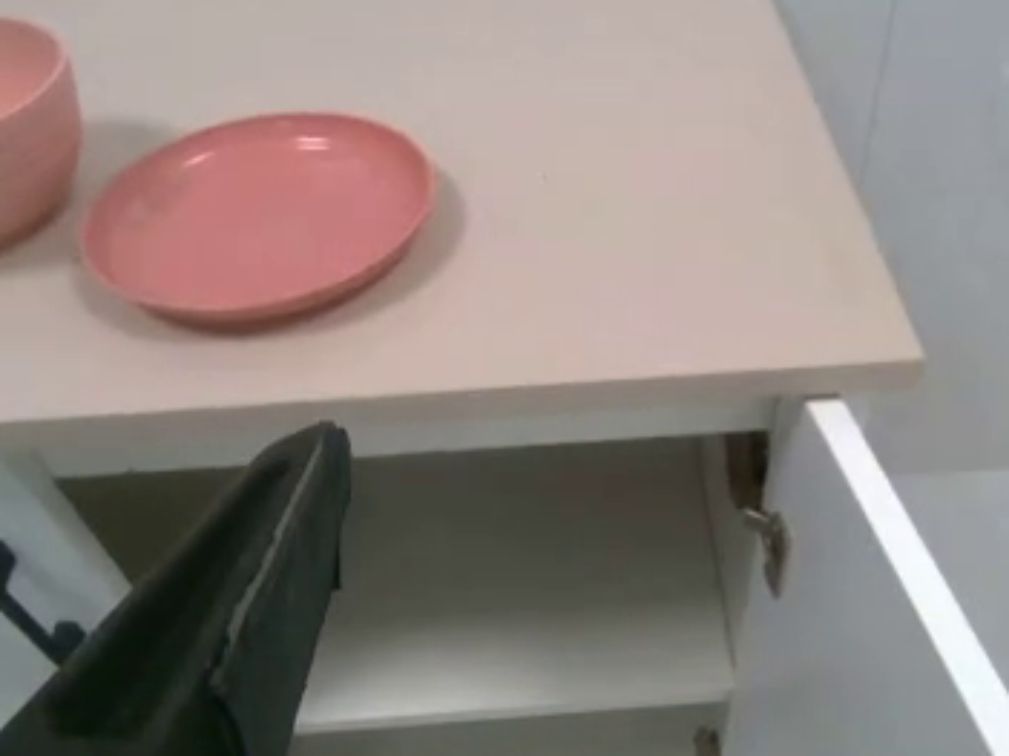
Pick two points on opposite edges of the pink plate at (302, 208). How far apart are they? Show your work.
Actual size ≈ 17.1 cm
Edges: (86, 257), (431, 180)
Size in the image = √((431 - 86)² + (257 - 180)²) = 353 px
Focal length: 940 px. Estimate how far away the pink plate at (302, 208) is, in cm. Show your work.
Distance from the camera = focal length · actual size / size in the image = 940 · 17.1 / 353 = 45.5 cm
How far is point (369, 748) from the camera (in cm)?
98.3
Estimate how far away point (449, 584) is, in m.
0.792
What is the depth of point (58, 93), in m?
0.445
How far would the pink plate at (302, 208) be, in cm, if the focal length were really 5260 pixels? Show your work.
Distance from the camera = focal length · actual size / size in the image = 5260 · 17.1 / 353 = 254.8 cm
